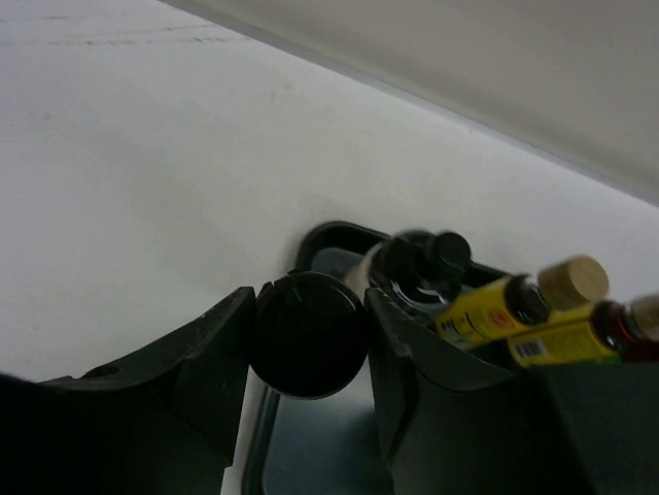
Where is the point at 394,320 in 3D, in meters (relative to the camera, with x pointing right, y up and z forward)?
(0.020, -0.018, 0.108)

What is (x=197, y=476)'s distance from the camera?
0.277 feet

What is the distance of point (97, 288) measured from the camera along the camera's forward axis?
29.9cm

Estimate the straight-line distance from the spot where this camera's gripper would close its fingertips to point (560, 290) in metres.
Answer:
0.165

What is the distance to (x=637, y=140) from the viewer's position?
1.511 ft

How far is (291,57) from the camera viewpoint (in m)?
0.432

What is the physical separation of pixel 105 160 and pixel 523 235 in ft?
1.355

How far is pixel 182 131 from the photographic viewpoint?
36.5 centimetres

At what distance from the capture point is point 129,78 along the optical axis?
14.57 inches

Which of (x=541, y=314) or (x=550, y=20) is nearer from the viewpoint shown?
(x=541, y=314)

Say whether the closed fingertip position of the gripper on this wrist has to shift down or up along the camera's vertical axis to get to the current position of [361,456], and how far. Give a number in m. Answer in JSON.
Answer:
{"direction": "down", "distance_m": 0.138}

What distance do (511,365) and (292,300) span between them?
0.311 m

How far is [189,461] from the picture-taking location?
0.261 ft

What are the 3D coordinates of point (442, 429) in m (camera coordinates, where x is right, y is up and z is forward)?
(0.017, -0.024, 0.055)

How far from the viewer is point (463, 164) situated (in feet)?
1.451

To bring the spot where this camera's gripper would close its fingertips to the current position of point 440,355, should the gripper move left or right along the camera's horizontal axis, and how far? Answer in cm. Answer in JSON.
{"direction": "right", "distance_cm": 2.9}

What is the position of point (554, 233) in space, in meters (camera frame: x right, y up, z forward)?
(0.257, 0.022, 0.441)

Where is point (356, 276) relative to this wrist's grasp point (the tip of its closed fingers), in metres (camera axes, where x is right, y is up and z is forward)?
(0.029, 0.000, 0.128)

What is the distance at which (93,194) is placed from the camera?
0.323 metres

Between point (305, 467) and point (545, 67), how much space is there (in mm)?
438

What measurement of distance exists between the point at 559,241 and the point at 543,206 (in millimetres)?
43

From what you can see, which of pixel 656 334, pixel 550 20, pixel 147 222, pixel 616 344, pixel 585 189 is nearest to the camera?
pixel 656 334

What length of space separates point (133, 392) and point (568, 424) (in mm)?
53

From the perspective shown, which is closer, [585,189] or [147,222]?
[147,222]

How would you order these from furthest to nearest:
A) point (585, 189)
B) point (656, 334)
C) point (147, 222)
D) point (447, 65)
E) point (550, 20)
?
point (585, 189) > point (447, 65) > point (550, 20) > point (147, 222) > point (656, 334)

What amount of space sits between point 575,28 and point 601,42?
0.031 m

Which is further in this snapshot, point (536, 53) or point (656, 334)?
point (536, 53)
